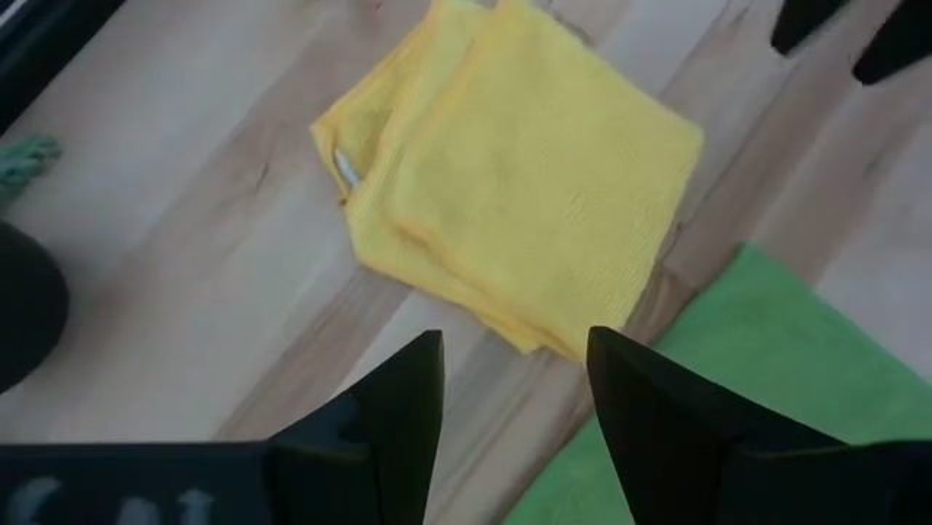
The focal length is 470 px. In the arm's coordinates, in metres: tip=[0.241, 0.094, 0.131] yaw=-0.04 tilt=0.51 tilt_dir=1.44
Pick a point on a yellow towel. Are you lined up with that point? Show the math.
Yellow towel: at (522, 161)
Spot straight below the gripper: (476, 347)
Error right in the picture ~ 0.024 m
Error up in the picture ~ 0.100 m
Picture right, in the arm's axes = (cos(yaw), sin(yaw)) = (cos(-0.04), sin(-0.04)) = (0.999, -0.040)
Picture up, in the arm's axes = (-sin(yaw), cos(yaw)) = (0.040, 0.999)
Move = error right * picture right + error up * picture up = 0.024 * (0.999, -0.040) + 0.100 * (0.040, 0.999) = (0.028, 0.099) m
Target = tip + move = (0.241, 0.094) + (0.028, 0.099) = (0.269, 0.193) m
Length of the move = sqrt(0.028**2 + 0.099**2) = 0.103 m
Lined up (within 0.02 m)? 0.103 >= 0.02, so no
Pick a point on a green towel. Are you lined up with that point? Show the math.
Green towel: at (759, 336)
Spot straight below the gripper: (476, 347)
Error right in the picture ~ 0.150 m
Error up in the picture ~ 0.005 m
Picture right, in the arm's axes = (cos(yaw), sin(yaw)) = (cos(-0.04), sin(-0.04)) = (0.999, -0.040)
Picture up, in the arm's axes = (-sin(yaw), cos(yaw)) = (0.040, 0.999)
Move = error right * picture right + error up * picture up = 0.150 * (0.999, -0.040) + 0.005 * (0.040, 0.999) = (0.150, -0.001) m
Target = tip + move = (0.241, 0.094) + (0.150, -0.001) = (0.391, 0.093) m
Length of the move = sqrt(0.150**2 + (-0.001)**2) = 0.150 m
Lined up (within 0.02 m)? 0.150 >= 0.02, so no
